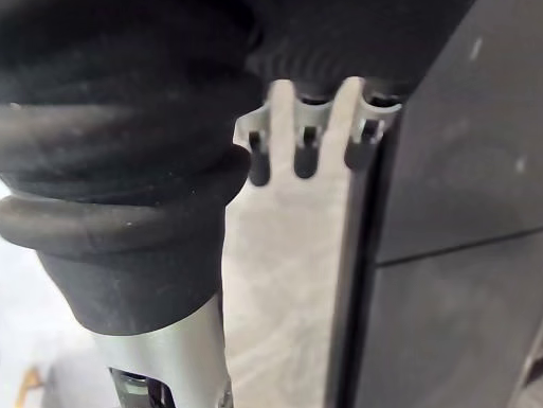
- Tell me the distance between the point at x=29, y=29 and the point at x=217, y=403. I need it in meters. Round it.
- Roughly 0.13 m.
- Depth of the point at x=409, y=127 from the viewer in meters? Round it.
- Roughly 0.25 m.
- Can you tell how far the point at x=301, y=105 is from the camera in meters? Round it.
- Roughly 0.15 m.
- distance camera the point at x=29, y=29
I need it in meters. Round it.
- Roughly 0.05 m.
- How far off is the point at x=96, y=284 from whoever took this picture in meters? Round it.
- Roughly 0.08 m.
